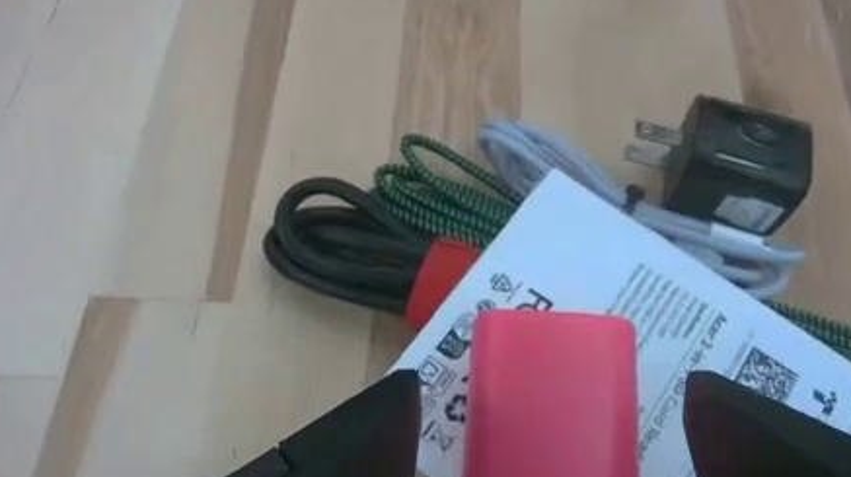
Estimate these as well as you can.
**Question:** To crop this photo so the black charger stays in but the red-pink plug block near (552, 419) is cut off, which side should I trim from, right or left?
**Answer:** left

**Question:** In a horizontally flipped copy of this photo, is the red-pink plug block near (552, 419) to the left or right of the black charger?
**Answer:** right

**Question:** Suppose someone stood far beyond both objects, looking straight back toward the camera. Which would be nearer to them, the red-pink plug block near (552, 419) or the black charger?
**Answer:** the black charger

